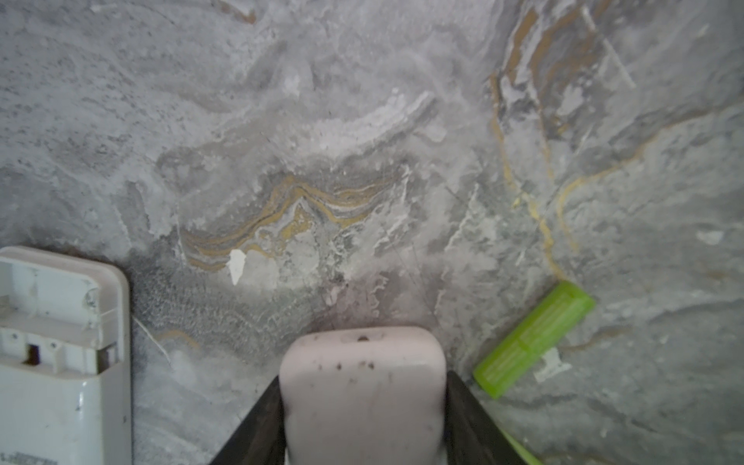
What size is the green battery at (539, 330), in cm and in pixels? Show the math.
True size ≈ 4.3 cm
Edges: (483, 388), (581, 289)
Apparent size = √((581 - 483)² + (388 - 289)²) = 139 px
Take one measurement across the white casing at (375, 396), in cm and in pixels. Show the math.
True size ≈ 5.0 cm
Edges: (281, 396), (444, 396)
Apparent size = 444 - 281 = 163 px
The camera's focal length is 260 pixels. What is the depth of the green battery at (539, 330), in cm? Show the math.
Depth = focal length · true size / apparent size = 260 · 4.3 / 139 = 8.0 cm
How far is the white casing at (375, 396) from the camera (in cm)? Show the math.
Depth = focal length · true size / apparent size = 260 · 5.0 / 163 = 8.0 cm
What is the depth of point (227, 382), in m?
0.107
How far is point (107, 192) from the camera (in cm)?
9.9
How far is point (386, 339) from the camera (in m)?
0.084
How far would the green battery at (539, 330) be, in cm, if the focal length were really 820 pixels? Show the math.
Depth = focal length · true size / apparent size = 820 · 4.3 / 139 = 25.4 cm
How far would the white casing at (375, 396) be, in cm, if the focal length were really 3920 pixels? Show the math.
Depth = focal length · true size / apparent size = 3920 · 5.0 / 163 = 120.2 cm
